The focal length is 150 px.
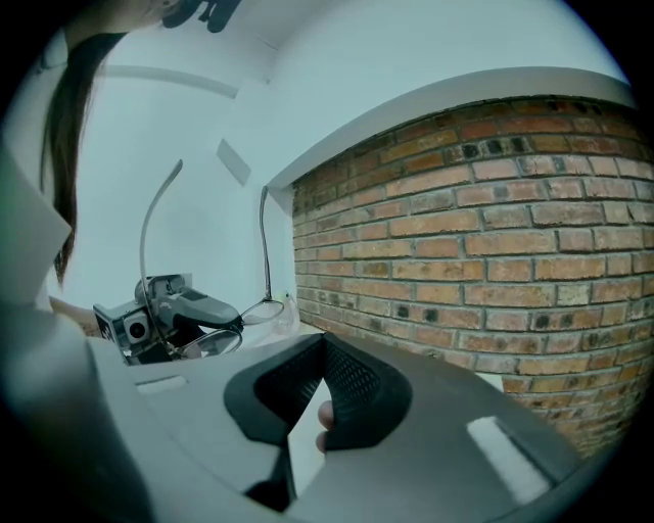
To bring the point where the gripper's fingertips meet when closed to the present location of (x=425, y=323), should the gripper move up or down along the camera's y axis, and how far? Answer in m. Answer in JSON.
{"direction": "down", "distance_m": 0.124}

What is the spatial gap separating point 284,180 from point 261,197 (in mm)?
159

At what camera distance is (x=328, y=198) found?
1.992 feet

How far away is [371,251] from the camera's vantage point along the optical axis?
48.2 centimetres

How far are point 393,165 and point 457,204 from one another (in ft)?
0.73

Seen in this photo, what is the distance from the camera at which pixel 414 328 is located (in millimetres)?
385

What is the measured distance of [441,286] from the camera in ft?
1.11

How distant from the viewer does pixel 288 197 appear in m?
0.78

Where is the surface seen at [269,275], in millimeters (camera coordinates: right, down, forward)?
(-282, 79, 717)

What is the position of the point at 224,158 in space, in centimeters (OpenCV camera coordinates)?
(-52.1, -50.6, 61.1)

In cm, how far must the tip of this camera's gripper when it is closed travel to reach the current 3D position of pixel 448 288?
38.4

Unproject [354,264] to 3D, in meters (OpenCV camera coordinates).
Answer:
(0.092, 0.017, 0.529)

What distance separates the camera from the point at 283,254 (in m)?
0.76

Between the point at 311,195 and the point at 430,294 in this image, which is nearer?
the point at 430,294

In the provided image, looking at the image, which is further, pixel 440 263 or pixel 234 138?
pixel 234 138

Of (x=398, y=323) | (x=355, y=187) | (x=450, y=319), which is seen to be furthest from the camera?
(x=355, y=187)

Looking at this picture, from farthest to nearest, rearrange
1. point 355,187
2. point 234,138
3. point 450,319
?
point 234,138, point 355,187, point 450,319

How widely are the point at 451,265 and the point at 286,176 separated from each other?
68.0 centimetres

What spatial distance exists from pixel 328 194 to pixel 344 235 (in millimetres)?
196

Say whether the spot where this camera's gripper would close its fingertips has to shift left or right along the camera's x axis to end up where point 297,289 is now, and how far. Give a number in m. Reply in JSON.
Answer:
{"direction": "left", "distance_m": 0.144}

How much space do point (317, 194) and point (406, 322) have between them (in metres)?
0.60

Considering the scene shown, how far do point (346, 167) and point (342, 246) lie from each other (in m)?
0.31

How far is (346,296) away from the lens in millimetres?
551

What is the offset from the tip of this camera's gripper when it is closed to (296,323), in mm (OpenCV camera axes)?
(-127, 227, 529)

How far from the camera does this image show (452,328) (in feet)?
1.03

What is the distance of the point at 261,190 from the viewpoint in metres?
0.71
